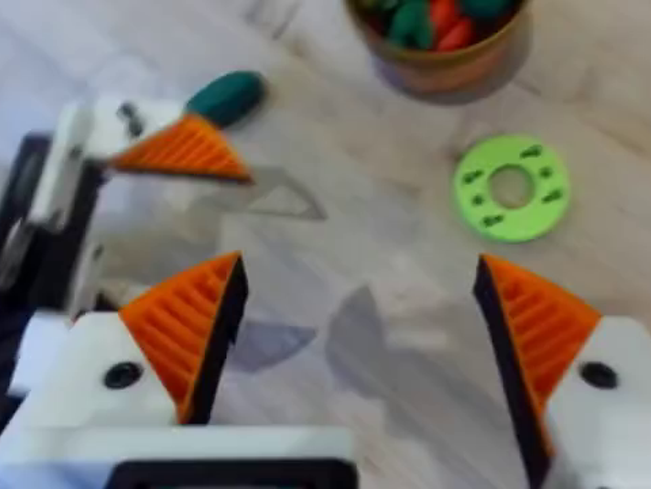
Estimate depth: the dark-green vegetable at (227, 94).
43 centimeters
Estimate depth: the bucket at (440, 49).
36 centimeters
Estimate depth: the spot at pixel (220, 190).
46 centimeters
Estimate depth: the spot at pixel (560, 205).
38 centimeters
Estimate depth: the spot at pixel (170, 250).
46 centimeters
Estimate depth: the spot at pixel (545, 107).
41 centimeters
